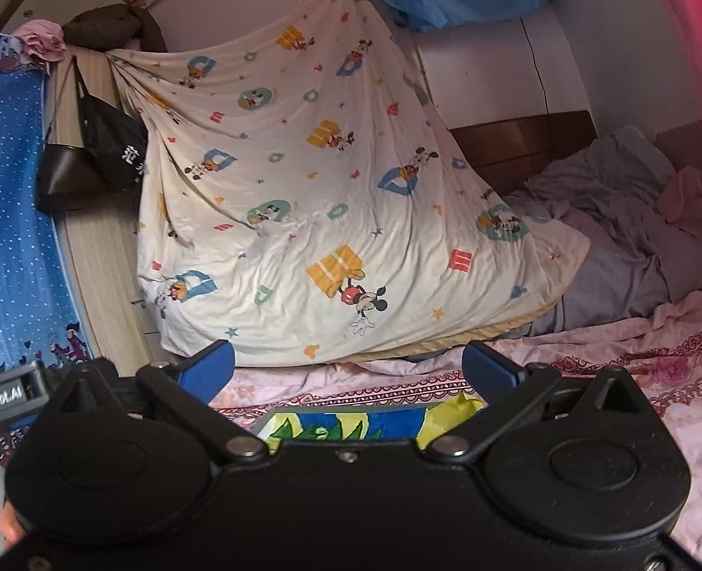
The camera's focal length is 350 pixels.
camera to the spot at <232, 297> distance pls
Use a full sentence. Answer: The camera's distance to the spot at <232, 297> comes out to 74.6 cm.
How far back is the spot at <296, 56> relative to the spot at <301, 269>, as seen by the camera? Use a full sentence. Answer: The difference in camera distance, the spot at <296, 56> minus the spot at <301, 269>, is 38.0 cm.
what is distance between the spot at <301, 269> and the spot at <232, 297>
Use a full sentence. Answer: A string stretched from the spot at <301, 269> to the spot at <232, 297> would measure 16.9 cm.
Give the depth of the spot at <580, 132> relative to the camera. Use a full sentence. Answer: Along the camera's viewing axis, the spot at <580, 132> is 109.7 cm out.
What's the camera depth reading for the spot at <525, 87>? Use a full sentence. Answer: The spot at <525, 87> has a depth from the camera of 111.4 cm.
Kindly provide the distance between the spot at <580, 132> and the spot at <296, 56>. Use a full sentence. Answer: The distance from the spot at <580, 132> to the spot at <296, 56> is 117.2 cm.
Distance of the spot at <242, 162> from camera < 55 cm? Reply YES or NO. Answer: NO
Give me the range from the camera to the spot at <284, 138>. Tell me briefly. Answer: The spot at <284, 138> is at a depth of 106.8 cm.
